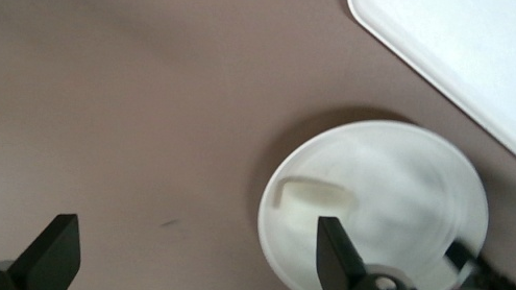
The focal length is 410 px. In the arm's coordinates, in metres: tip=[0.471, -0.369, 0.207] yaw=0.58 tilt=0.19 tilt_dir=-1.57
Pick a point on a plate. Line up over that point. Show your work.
Plate: pixel (406, 196)
Spot straight below the gripper: (235, 97)
Offset right in the image ~ 0.158 m
Offset up in the image ~ -0.096 m
Image right, in the arm's axes = (cos(yaw), sin(yaw)) = (cos(0.58), sin(0.58)) = (0.836, 0.548)
Image up, in the arm's axes = (-sin(yaw), cos(yaw)) = (-0.548, 0.836)
Move = offset right * image right + offset up * image up = 0.158 * (0.836, 0.548) + (-0.096) * (-0.548, 0.836) = (0.185, 0.006) m
Goal = tip + move = (0.471, -0.369) + (0.185, 0.006) = (0.656, -0.363) m
Length of the move = sqrt(0.185**2 + 0.006**2) = 0.185 m
Lined up to begin with (within 0.02 m)? 0.185 >= 0.02, so no
